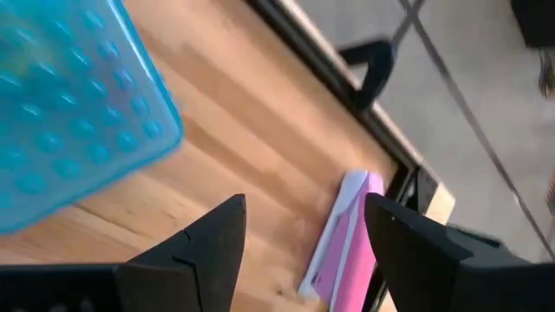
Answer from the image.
(1) Distance of pixel (468,47) from the lens? Use a full sentence.
Solution: The distance between the camera and pixel (468,47) comes out to 2185 millimeters.
(2) Who's closer to the camera, pixel (68,35) or pixel (146,14)? Use a full sentence.
Solution: Of pixel (68,35) and pixel (146,14), the camera is closer to pixel (68,35).
(3) Now find how far pixel (367,68) is from pixel (468,47). Use a full sentence.
Solution: The distance separating pixel (468,47) and pixel (367,68) is roughly 2379 millimeters.
(4) Between pixel (473,165) and pixel (368,224), which is further from where the shot was taken? Use a full sentence.
Solution: As for pixel (368,224) and pixel (473,165), the farther away is pixel (473,165).
